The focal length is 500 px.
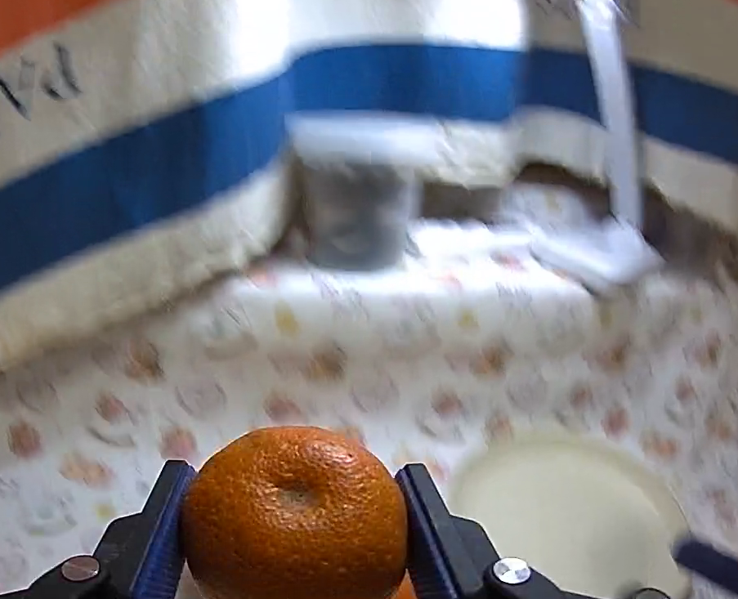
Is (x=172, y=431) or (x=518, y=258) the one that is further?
(x=518, y=258)

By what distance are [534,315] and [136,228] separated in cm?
29.5

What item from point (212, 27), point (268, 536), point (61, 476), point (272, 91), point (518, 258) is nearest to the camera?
point (268, 536)

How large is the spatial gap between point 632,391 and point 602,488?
0.385ft

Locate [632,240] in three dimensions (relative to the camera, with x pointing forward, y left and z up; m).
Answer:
(0.434, -0.256, 0.060)

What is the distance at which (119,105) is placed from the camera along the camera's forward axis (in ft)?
0.806

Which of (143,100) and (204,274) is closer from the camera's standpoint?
(143,100)

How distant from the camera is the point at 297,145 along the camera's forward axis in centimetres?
32.9

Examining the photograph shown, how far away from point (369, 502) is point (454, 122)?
1.085ft

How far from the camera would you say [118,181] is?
0.853 feet

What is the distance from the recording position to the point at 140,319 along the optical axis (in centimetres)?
31.9

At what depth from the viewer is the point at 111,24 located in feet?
0.743

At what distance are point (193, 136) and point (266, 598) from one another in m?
0.252

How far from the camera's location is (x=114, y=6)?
22.3cm

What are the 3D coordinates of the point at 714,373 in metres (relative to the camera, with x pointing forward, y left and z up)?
(0.433, -0.369, -0.065)

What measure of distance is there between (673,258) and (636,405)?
0.153 meters

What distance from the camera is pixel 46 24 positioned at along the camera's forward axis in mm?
214

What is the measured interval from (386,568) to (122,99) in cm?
27.0

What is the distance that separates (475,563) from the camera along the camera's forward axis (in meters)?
0.079

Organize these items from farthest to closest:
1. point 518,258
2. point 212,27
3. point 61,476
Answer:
1. point 518,258
2. point 61,476
3. point 212,27

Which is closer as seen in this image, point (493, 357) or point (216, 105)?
point (216, 105)

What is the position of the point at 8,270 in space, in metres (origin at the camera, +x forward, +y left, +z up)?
(0.247, 0.216, 0.023)

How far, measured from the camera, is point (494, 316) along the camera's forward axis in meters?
0.375
